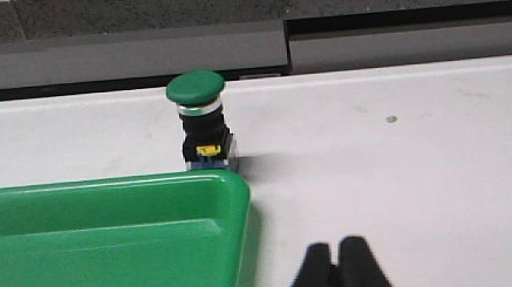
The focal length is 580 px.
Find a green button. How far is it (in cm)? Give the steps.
Location: (196, 87)
Endpoints: (166, 88), (223, 88)
Size in the image = 223 − 166 = 57 px
Actual size ≈ 3.6 cm
Distance = focal length × actual size ÷ size in the image = 580 × 3.6 ÷ 57 = 36.6 cm
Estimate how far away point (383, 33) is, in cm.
53.7
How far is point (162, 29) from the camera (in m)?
0.519
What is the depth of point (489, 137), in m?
0.434
